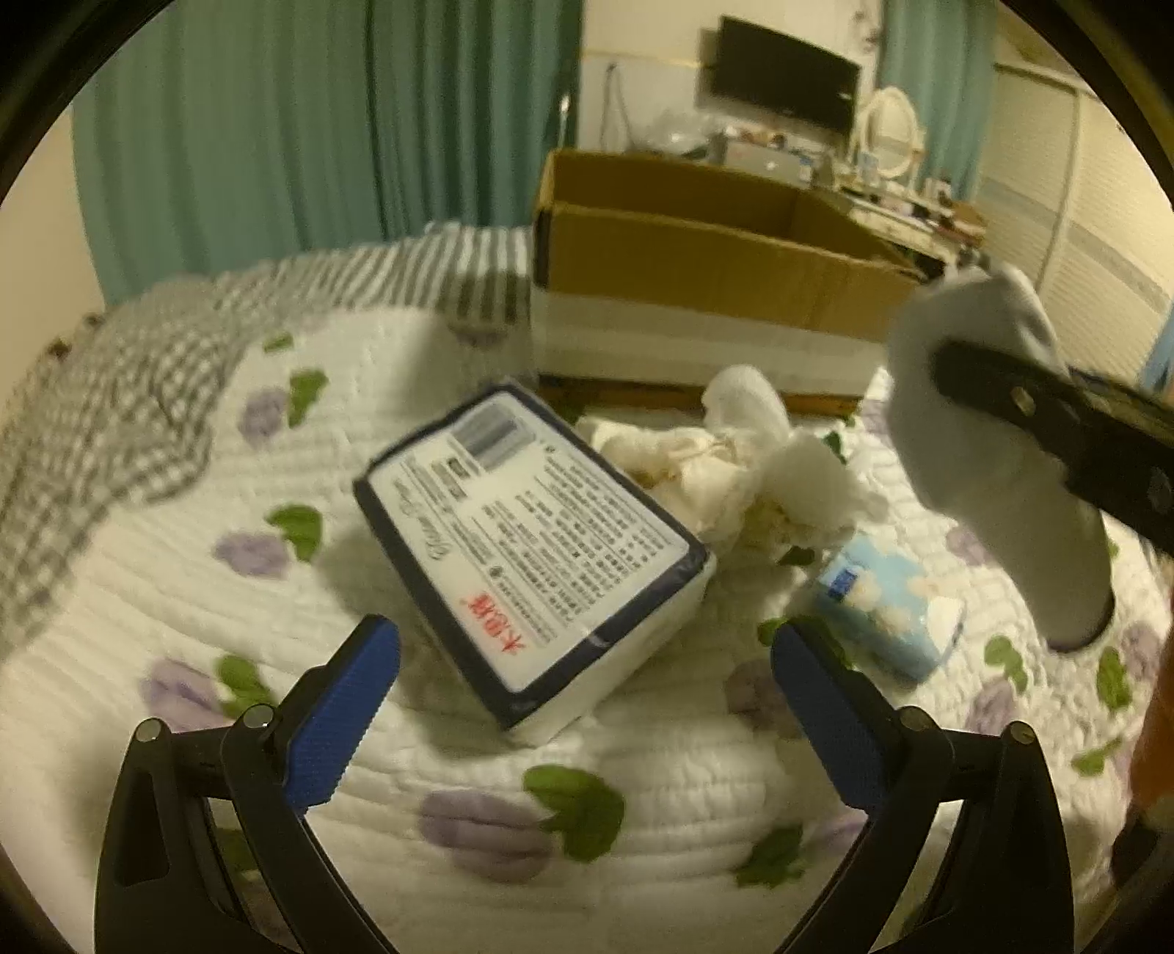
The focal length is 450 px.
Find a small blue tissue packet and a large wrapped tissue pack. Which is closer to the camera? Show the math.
Small blue tissue packet: at (888, 608), depth ≈ 15.6 cm
Large wrapped tissue pack: at (529, 542), depth ≈ 13.3 cm
Compare the depths: 13.3 < 15.6
Closer: large wrapped tissue pack
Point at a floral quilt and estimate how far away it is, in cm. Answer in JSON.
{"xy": [219, 572], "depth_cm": 16.0}
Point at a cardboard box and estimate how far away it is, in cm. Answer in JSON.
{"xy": [704, 294], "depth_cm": 18.8}
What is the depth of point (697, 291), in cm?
18.6
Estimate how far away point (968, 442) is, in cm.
9.6
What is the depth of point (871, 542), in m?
0.186
